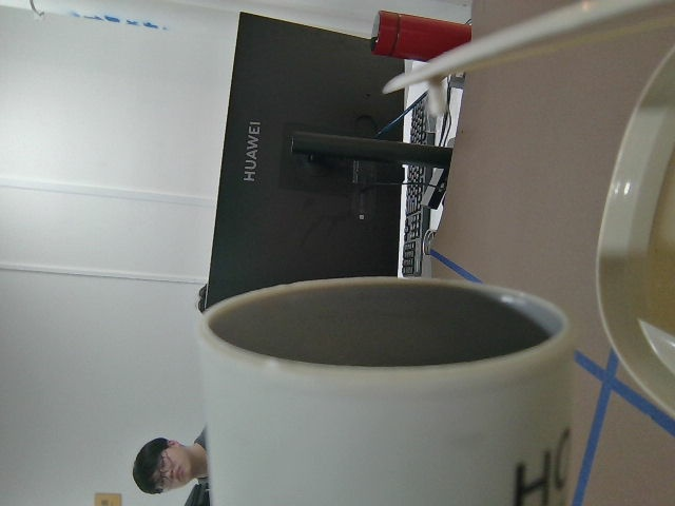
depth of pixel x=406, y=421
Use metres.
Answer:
0.080 metres
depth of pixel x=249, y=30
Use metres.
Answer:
0.870 metres
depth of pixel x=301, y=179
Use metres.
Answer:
0.840 metres
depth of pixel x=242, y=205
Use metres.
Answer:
0.813 metres
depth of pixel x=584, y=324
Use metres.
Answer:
0.404 metres
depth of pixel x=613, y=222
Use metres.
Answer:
0.184 metres
